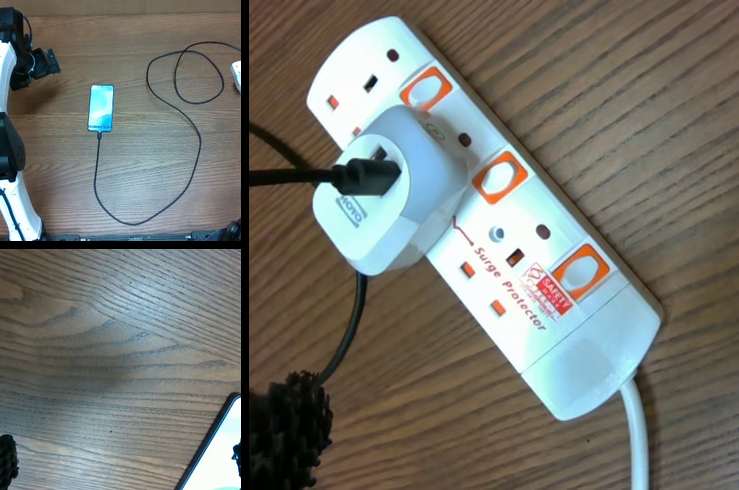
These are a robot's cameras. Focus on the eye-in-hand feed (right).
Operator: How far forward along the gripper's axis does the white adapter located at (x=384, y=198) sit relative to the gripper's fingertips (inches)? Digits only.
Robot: 3.6
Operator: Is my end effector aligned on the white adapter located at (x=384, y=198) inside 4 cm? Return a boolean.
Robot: false
